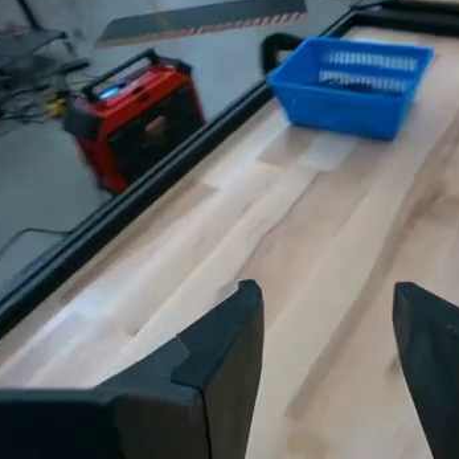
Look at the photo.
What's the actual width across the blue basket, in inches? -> 6.1 inches
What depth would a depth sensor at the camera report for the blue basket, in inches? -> 20.9 inches
